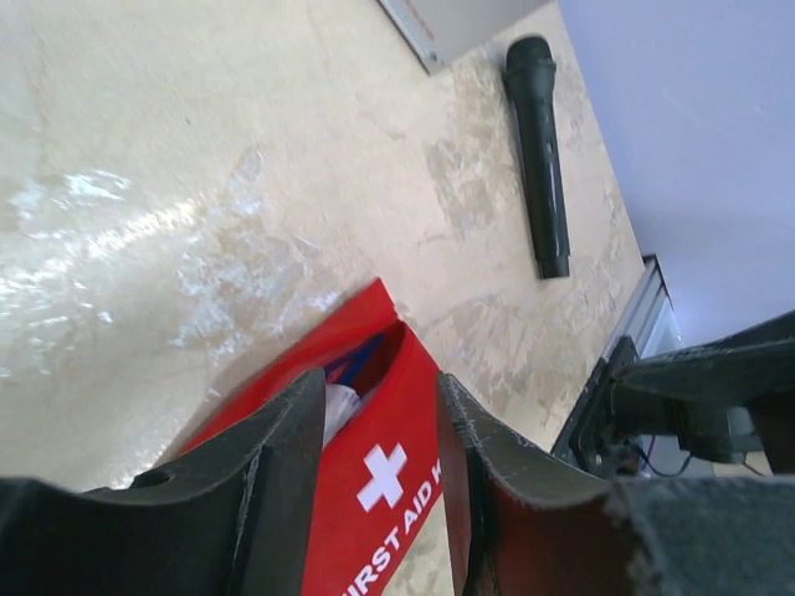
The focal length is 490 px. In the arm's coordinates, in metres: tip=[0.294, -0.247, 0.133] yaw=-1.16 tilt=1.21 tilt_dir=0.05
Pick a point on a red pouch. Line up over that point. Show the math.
Red pouch: at (379, 481)
Going straight down, the gripper lands at: (213, 393)
Error right in the picture ≈ 0.073 m
Error up in the picture ≈ -0.044 m
Picture right, in the arm's axes = (cos(yaw), sin(yaw)) = (cos(-1.16), sin(-1.16)) = (0.399, -0.917)
Picture up, in the arm's axes = (-sin(yaw), cos(yaw)) = (0.917, 0.399)
Move = error right · picture right + error up · picture up = 0.073 · (0.399, -0.917) + (-0.044) · (0.917, 0.399) = (-0.011, -0.084) m
Target = tip + move = (0.294, -0.247) + (-0.011, -0.084) = (0.283, -0.331) m
Distance to move = √((-0.011)² + (-0.084)²) = 0.085 m
Already lined up (within 0.02 m)? 0.085 ≥ 0.02, so no
